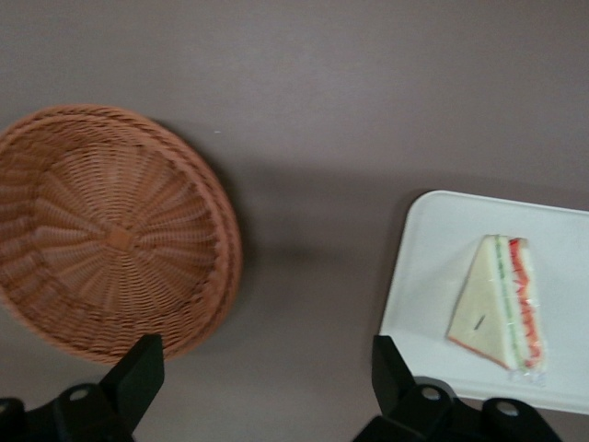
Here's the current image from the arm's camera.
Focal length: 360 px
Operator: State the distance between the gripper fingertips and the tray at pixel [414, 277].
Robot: It measures 12.2 in.
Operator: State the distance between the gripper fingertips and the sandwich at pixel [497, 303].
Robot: It measures 12.1 in.
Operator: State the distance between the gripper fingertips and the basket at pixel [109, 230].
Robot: It measures 13.0 in.
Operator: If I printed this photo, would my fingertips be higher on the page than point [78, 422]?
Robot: Yes.
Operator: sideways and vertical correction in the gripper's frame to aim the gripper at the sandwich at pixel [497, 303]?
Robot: Go 8.8 in right and 2.5 in down.
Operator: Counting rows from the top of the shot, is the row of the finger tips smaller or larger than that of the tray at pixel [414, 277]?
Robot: The row number is larger for the finger tips.
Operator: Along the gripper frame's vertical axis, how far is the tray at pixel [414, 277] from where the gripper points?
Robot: You'd move 2.2 in down.
